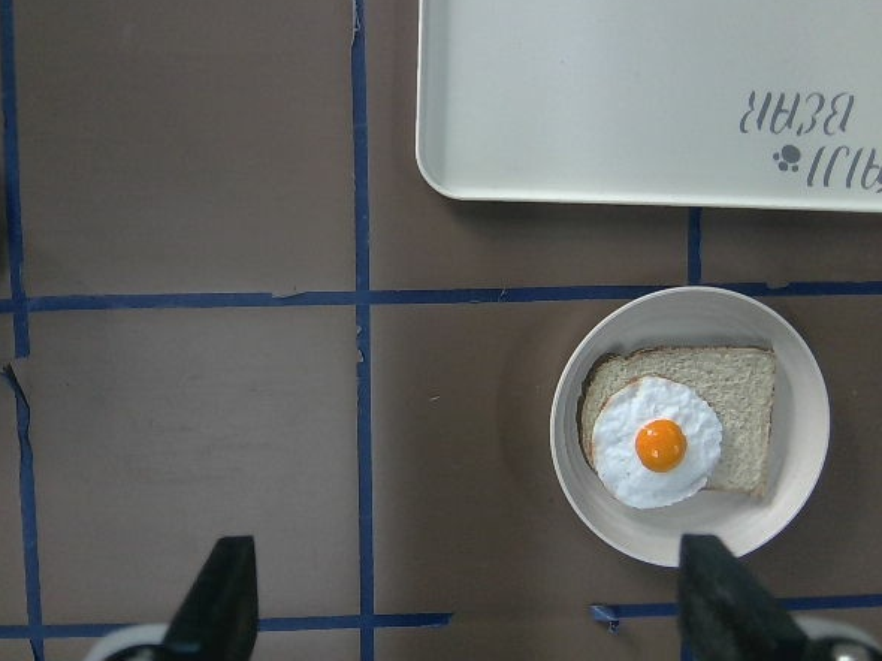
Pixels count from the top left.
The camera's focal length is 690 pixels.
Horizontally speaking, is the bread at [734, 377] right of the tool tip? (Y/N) Y.
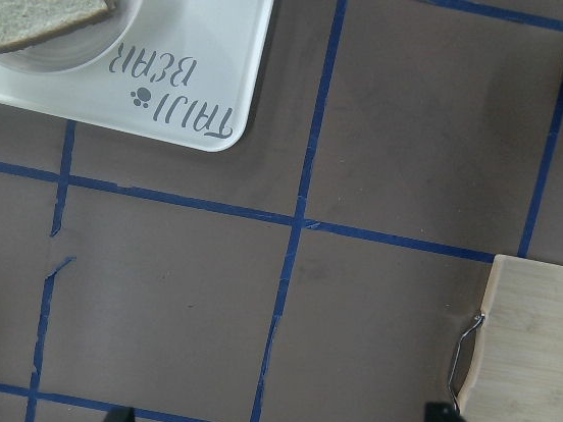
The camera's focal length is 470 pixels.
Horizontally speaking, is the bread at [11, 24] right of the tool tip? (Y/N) N.
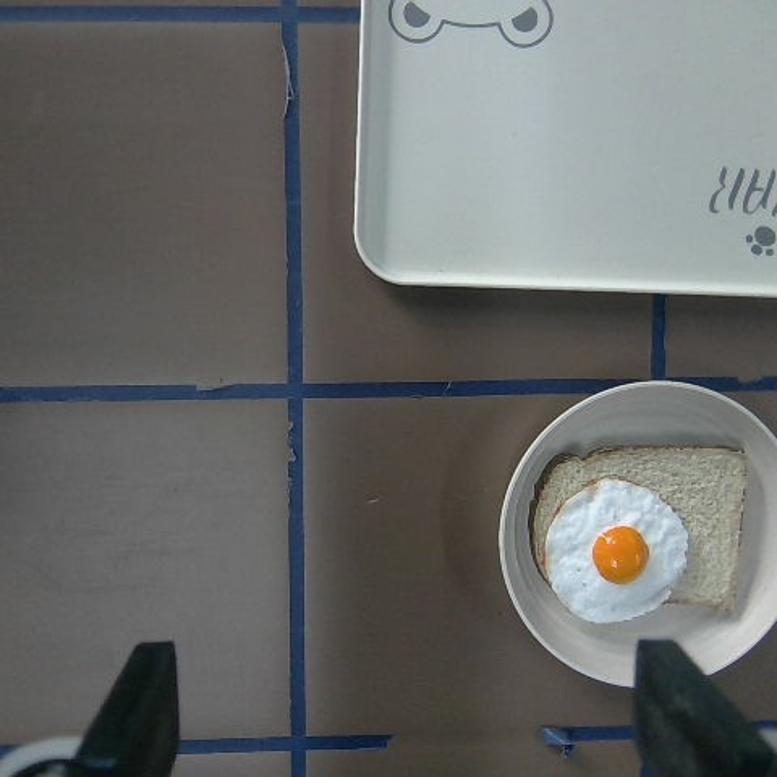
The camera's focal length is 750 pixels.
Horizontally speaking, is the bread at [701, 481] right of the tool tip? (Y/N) Y.
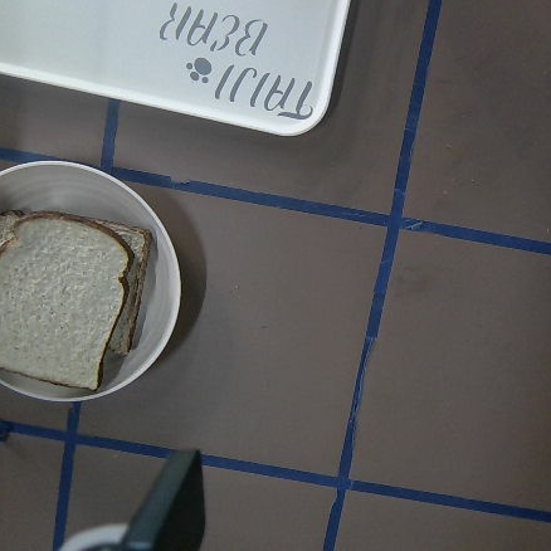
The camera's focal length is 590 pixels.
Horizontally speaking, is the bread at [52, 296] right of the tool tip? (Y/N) N.
